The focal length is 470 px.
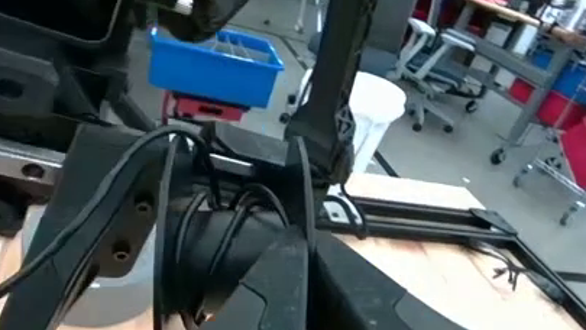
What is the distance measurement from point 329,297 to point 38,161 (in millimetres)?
105

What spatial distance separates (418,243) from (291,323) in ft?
2.19

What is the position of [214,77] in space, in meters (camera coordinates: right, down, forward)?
(-0.334, -0.372, 1.975)

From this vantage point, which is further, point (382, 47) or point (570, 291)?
point (382, 47)

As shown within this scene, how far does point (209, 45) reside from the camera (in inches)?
78.82

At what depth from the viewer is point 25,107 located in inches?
5.12

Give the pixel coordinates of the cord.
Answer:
(222,252)

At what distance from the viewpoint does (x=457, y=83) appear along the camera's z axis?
3726 mm

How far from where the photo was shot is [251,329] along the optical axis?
6.1 cm

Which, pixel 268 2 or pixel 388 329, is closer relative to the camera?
pixel 388 329

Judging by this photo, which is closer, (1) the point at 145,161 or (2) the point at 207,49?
(1) the point at 145,161

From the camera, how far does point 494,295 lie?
641 millimetres

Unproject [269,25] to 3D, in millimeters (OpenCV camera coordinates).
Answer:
(-253, -1485, 4978)

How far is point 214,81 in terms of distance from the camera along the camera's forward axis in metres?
1.99

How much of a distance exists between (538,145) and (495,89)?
1.783 feet

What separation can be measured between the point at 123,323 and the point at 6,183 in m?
0.31

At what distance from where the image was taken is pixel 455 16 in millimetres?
3995

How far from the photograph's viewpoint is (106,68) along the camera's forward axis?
143 millimetres
